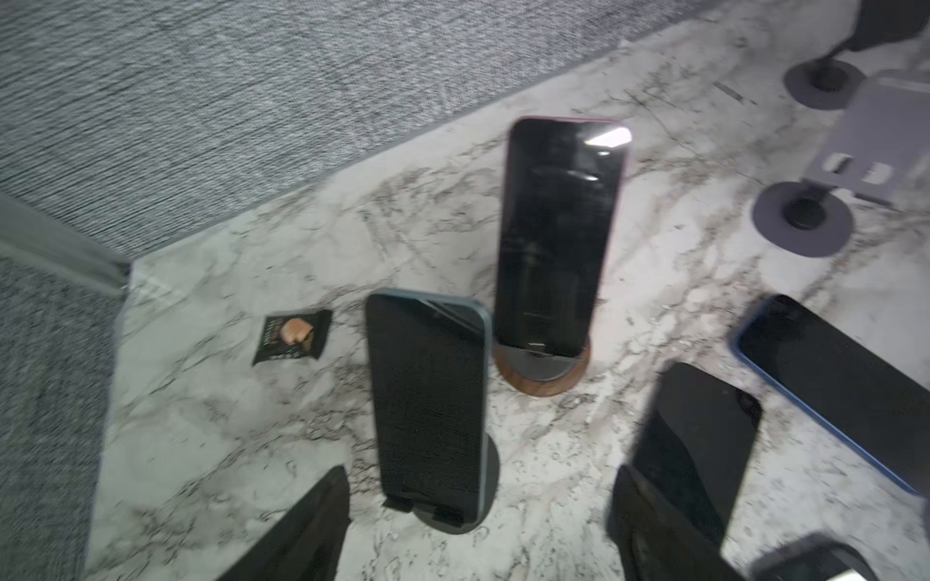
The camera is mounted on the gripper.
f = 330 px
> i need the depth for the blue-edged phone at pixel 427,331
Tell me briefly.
The blue-edged phone at pixel 427,331 sits about 169 millimetres away.
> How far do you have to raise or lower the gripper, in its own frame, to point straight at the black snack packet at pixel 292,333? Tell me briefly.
The gripper should go 96 millimetres down.
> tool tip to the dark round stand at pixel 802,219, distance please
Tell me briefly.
Around 399 millimetres to the dark round stand at pixel 802,219.
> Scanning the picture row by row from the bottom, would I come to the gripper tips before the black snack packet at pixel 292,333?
Yes.
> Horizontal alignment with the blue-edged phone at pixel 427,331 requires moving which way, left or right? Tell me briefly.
Going by the photo, left.
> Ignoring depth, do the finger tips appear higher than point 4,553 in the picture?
Yes.
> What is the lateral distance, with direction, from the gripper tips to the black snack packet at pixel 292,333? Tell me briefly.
188 millimetres to the left.
